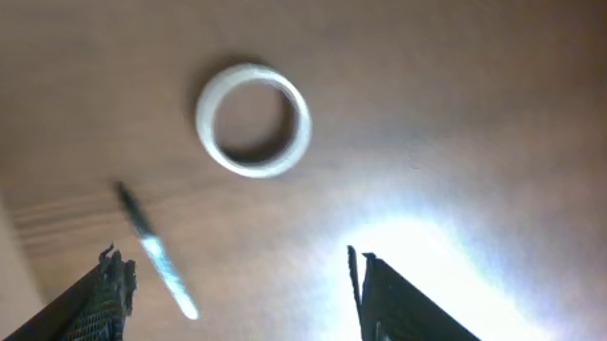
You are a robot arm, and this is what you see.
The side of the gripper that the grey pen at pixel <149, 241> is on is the left.
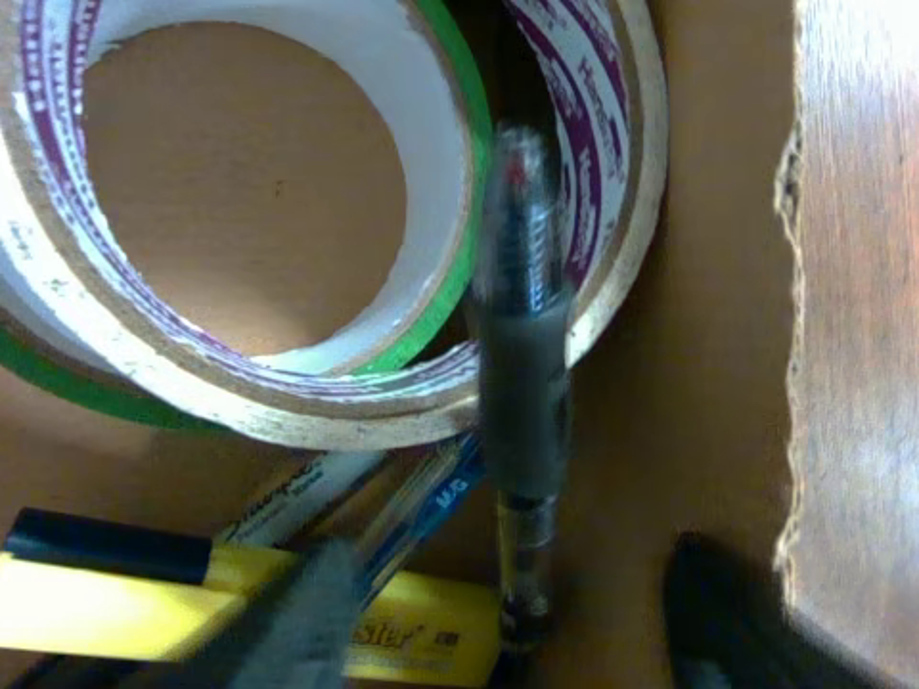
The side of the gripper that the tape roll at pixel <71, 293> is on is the left.
